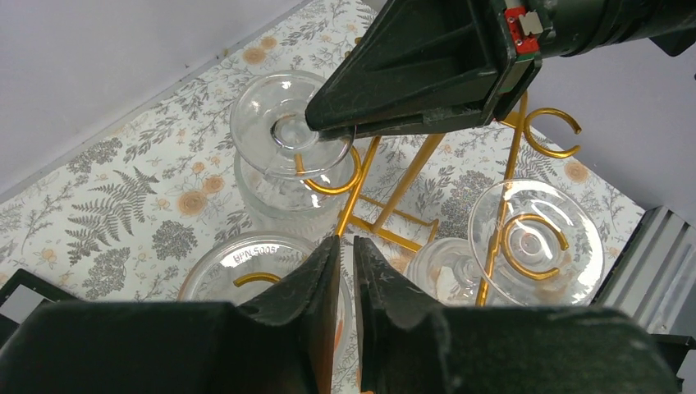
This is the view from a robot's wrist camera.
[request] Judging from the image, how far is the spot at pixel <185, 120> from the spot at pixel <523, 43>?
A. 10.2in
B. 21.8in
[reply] B
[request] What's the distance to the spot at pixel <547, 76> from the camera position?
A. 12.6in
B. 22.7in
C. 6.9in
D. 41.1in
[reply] B
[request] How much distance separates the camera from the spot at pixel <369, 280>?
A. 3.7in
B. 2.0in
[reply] A
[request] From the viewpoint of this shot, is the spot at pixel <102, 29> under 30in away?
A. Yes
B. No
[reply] A
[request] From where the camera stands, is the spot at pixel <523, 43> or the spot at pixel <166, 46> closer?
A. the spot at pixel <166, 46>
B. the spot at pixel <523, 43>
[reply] B
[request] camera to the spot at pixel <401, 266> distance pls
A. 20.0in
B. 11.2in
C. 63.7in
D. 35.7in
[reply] A
